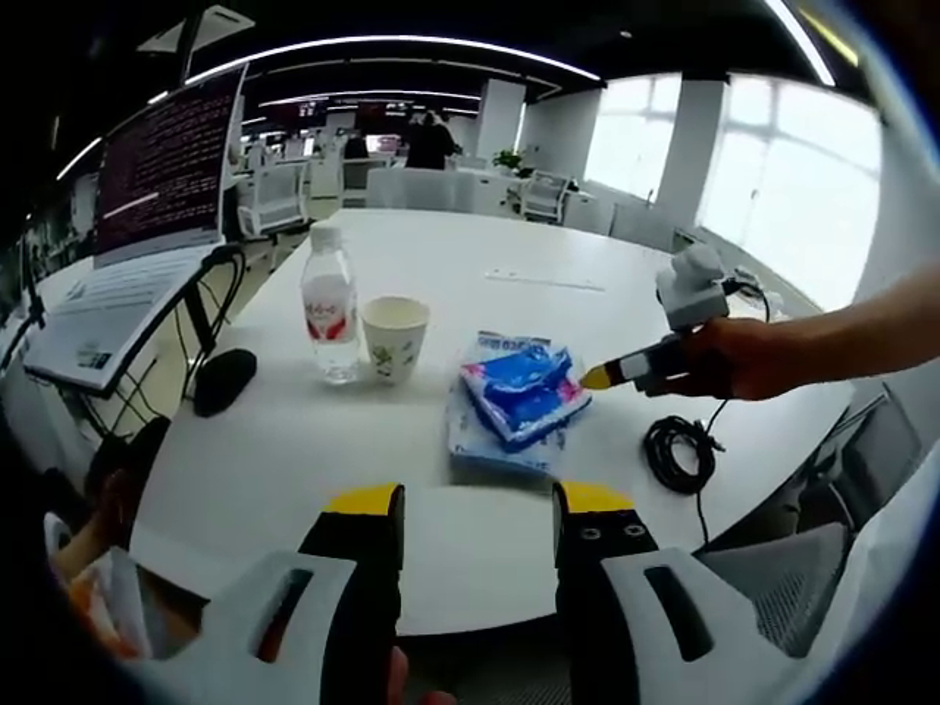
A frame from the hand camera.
**Question:** Which edge should a side-to-side scan start from, left or right, if the black mouse is meant to come after the paper cup?
Options: left | right
**Answer:** right

**Question:** To separate the black mouse from the paper cup by inserting the gripper between them, on which side of the black mouse does it enter in the image, left or right?
Options: right | left
**Answer:** right

